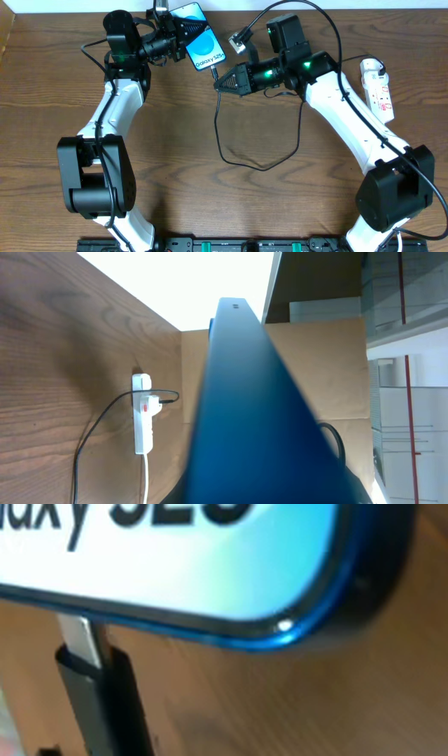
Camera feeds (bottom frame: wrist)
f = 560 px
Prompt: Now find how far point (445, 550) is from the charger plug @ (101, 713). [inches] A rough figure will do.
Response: 11 in.

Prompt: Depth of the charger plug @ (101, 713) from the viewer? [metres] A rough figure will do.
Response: 0.08 m.

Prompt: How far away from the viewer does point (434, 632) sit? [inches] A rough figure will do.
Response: 13 in.

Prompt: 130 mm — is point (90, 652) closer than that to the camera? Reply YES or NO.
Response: YES.

